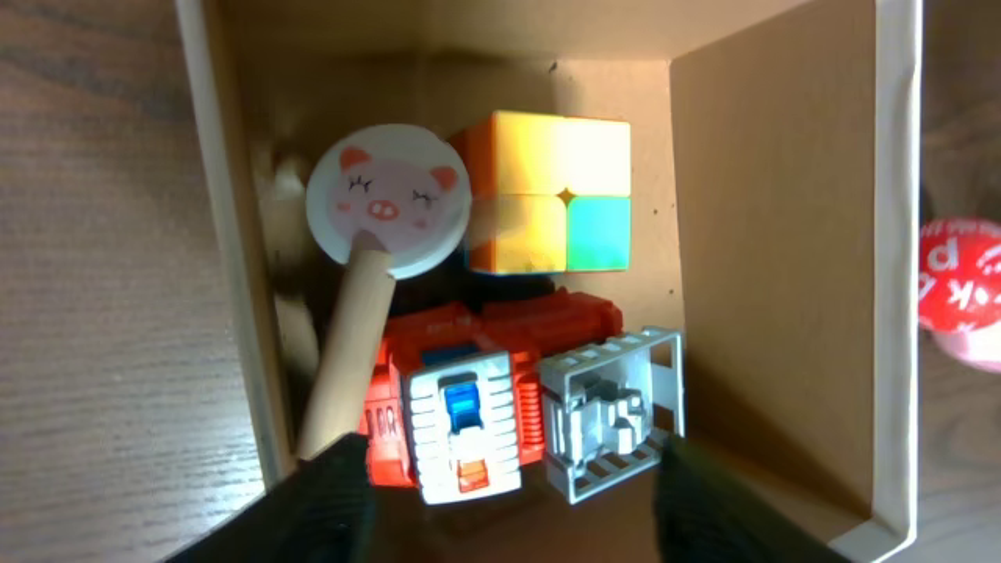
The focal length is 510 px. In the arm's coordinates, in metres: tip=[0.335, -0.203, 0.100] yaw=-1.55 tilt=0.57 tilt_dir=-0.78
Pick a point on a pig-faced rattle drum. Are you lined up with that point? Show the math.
Pig-faced rattle drum: at (387, 193)
Spot straight below the gripper: (445, 410)
Error right in the image: about -0.008 m
Error up in the image: about 0.055 m
Image right, in the arm's axes = (cos(yaw), sin(yaw)) = (cos(-1.55), sin(-1.55)) = (0.021, -1.000)
Image up, in the arm's axes = (-sin(yaw), cos(yaw)) = (1.000, 0.021)
Move = error right * image right + error up * image up = -0.008 * (0.021, -1.000) + 0.055 * (1.000, 0.021) = (0.055, 0.009) m
New position = tip + move = (0.335, -0.203) + (0.055, 0.009) = (0.390, -0.194) m
Distance to move = sqrt(0.055^2 + 0.009^2) = 0.056 m
Lined up (within 0.02 m)? 0.056 >= 0.02, so no
